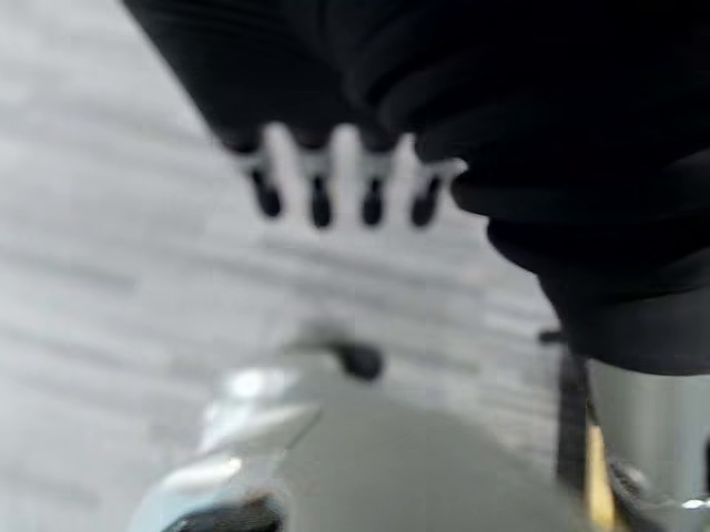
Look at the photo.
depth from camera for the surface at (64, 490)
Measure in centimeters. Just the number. 54.3
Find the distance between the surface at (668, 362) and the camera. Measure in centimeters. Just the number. 13.3
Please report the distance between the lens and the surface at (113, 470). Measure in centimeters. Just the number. 55.5
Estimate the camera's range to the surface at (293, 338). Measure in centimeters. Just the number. 61.9
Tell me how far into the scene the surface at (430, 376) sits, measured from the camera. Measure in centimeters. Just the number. 61.5
